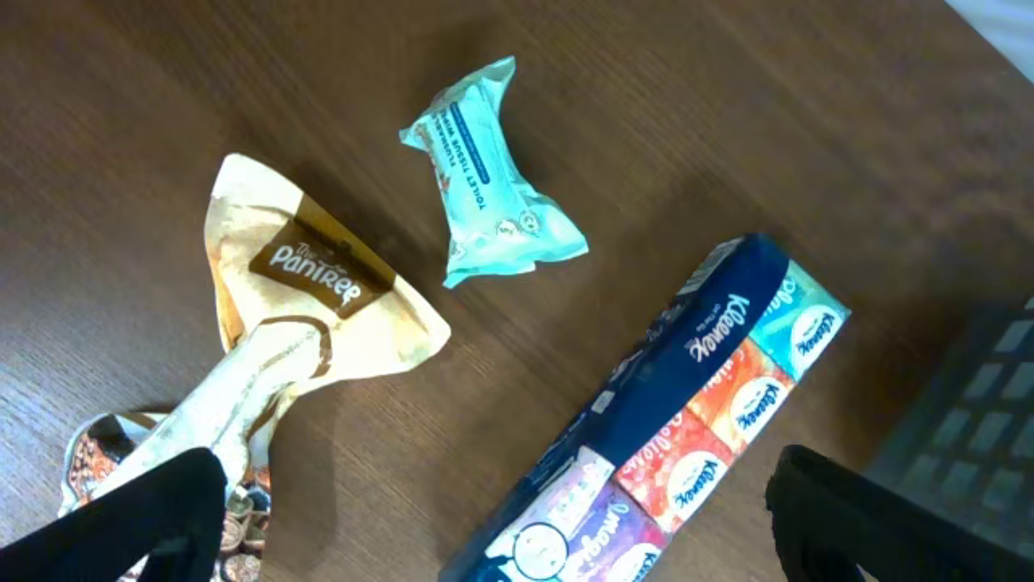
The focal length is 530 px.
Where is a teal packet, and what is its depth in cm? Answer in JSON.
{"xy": [511, 228], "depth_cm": 28.4}
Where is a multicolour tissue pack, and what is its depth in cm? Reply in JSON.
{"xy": [622, 479], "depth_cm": 26.6}
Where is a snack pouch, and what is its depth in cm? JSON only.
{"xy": [328, 322], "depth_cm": 27.1}
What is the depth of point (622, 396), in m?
0.280
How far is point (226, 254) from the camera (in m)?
0.283
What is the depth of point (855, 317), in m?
0.361
